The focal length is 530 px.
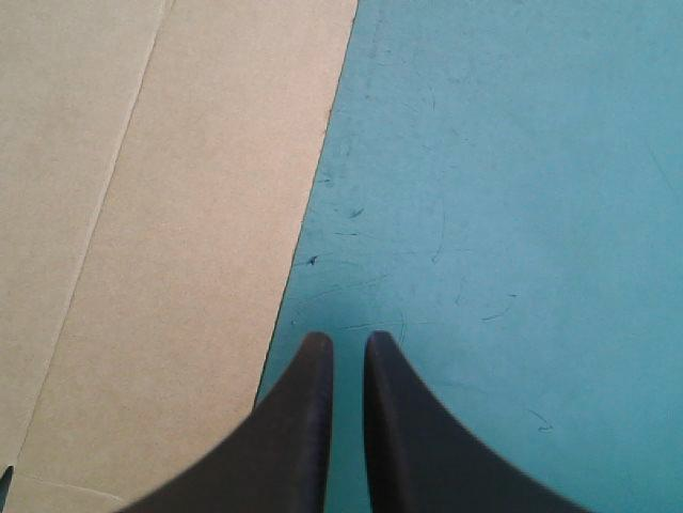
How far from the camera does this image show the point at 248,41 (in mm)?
280

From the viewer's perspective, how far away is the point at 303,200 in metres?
0.269

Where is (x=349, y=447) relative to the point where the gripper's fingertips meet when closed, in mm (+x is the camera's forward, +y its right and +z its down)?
(130, 3, 70)

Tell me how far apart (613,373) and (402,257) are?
117mm

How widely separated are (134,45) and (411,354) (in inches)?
8.36

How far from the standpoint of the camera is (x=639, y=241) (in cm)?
27.2

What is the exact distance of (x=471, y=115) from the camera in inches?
11.01

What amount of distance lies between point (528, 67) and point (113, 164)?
22.2cm

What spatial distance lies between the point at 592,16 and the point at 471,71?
7.5cm

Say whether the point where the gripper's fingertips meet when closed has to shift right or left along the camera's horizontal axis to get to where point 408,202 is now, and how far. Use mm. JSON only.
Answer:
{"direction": "right", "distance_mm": 34}

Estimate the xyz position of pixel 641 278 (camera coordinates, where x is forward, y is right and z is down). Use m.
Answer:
(0.269, 0.152, 0.024)

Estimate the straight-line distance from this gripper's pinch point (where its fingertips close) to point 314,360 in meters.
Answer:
0.023

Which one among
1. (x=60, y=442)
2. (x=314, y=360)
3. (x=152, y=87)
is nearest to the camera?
(x=314, y=360)

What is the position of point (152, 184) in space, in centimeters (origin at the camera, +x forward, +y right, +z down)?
(26.6, -9.4, -2.4)

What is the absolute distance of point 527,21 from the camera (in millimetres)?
289

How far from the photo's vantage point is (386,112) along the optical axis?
27.8 cm

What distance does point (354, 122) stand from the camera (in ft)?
0.908

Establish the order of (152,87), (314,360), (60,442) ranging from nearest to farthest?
(314,360), (60,442), (152,87)

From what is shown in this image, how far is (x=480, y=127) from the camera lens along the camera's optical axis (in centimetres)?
27.9

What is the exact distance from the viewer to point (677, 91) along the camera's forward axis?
0.935ft

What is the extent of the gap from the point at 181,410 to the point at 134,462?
3.0cm

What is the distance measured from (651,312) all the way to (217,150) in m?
0.234

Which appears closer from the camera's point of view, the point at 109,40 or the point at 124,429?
the point at 124,429

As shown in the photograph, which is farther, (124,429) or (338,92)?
(338,92)

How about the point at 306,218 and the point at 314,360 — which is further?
the point at 306,218

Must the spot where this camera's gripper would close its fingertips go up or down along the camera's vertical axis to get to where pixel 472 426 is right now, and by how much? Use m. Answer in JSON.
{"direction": "down", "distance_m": 0.062}

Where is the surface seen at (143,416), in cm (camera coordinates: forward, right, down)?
(24.9, -9.2, 8.6)
